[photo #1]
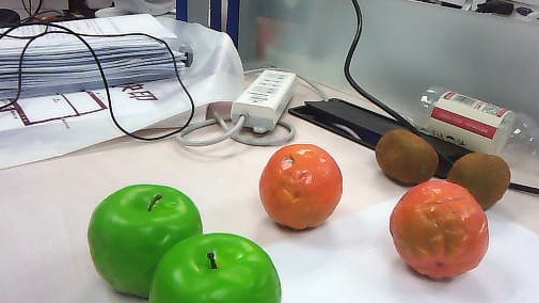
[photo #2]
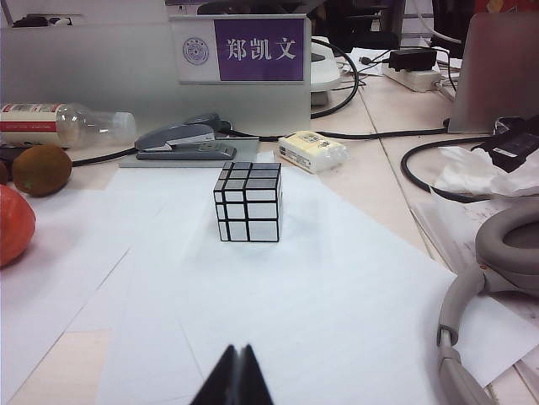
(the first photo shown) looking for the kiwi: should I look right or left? right
